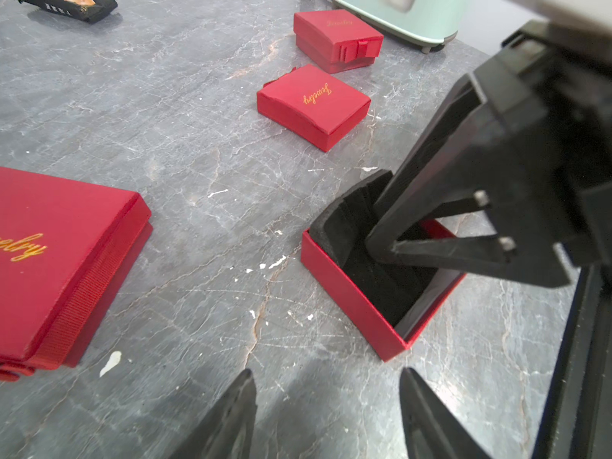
The picture puts pixel (97,151) at a depth of 21.9 cm.
When pixel (242,262) and pixel (220,190) are compared by distance to the camera, the closer is pixel (242,262).
Between pixel (338,122) and pixel (367,394), the one lying at greater depth is pixel (338,122).
The camera is separated from pixel (435,190) by 9.2 cm.
Measured in 3D, the distance from pixel (367,394) to pixel (464,380) is 6.1 cm.
The z-distance from the camera to pixel (464,380) is 14.5 cm.
